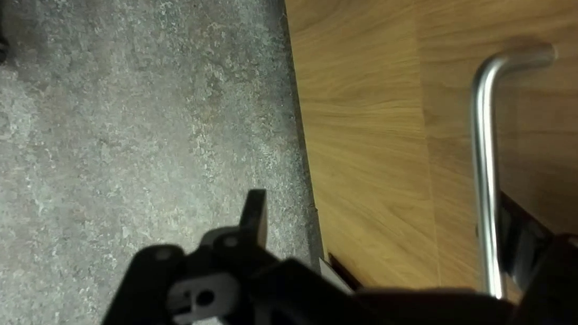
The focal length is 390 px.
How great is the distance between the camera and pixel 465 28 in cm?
32.6

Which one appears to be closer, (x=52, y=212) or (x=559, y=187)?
(x=559, y=187)

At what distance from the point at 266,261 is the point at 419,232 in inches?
15.92

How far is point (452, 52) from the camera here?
34.8cm

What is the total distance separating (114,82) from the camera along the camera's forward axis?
2.512ft

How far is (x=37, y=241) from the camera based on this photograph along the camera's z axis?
77.3 cm

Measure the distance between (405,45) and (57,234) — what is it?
2.434ft

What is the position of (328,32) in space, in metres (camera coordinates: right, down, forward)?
(0.062, -0.205, 0.604)

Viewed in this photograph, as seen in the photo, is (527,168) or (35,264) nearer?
(527,168)

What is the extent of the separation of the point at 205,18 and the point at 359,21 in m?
0.409

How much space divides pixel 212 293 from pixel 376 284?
562mm

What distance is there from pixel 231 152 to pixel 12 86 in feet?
1.383

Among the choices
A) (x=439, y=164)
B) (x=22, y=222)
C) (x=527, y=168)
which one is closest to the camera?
(x=527, y=168)

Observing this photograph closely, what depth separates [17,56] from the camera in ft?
2.337

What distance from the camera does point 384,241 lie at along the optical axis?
0.569 m

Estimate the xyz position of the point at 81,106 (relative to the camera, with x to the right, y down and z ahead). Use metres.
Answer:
(-0.402, -0.109, 0.756)

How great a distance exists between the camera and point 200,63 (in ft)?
2.644

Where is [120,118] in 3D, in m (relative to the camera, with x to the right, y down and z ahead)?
(-0.336, -0.089, 0.780)

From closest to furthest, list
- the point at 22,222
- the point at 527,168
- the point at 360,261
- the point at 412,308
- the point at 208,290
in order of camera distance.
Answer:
the point at 412,308 → the point at 208,290 → the point at 527,168 → the point at 360,261 → the point at 22,222

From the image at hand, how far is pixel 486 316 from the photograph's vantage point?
0.088m

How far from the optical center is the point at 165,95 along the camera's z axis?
31.37 inches

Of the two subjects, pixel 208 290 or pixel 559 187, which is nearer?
pixel 208 290

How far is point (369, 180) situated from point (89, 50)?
1.908 feet
